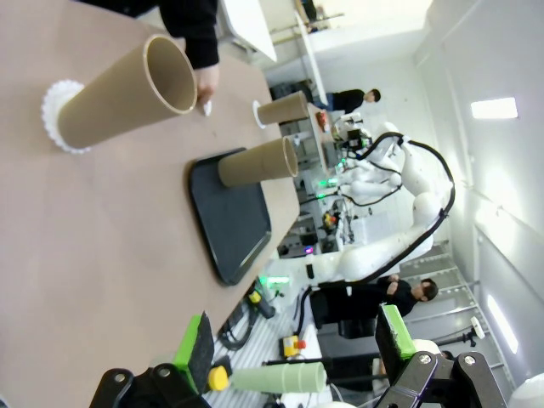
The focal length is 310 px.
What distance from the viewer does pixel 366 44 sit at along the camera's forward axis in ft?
12.27

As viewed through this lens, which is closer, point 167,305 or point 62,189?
point 62,189

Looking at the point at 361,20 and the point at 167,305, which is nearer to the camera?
the point at 167,305

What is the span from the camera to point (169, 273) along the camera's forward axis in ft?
1.50

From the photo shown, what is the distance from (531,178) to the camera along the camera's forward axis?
2.25 metres

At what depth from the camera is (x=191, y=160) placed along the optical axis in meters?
0.58

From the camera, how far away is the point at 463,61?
9.786ft

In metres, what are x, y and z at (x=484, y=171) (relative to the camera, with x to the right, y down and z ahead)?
(2.714, -0.481, 3.292)

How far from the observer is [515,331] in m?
2.77

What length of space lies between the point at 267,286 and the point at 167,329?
2.295 ft

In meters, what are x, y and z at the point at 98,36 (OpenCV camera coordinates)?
(-0.263, -0.261, 0.364)

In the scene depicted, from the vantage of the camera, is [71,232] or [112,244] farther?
[112,244]

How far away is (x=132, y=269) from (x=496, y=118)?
3.65 m

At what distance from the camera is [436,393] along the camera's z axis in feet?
0.26

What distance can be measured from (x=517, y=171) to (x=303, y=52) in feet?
9.41

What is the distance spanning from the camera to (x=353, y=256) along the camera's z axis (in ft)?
3.51

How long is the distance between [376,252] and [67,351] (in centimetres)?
100.2

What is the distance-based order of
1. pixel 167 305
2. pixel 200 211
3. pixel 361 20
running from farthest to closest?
pixel 361 20 → pixel 200 211 → pixel 167 305

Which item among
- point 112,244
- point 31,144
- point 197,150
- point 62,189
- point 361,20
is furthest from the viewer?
point 361,20

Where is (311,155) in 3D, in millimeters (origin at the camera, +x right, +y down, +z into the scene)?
(400, -536, 3090)

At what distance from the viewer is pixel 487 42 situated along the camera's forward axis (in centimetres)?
229.6

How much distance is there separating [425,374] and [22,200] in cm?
35.1

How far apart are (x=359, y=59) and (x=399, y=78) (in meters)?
0.83
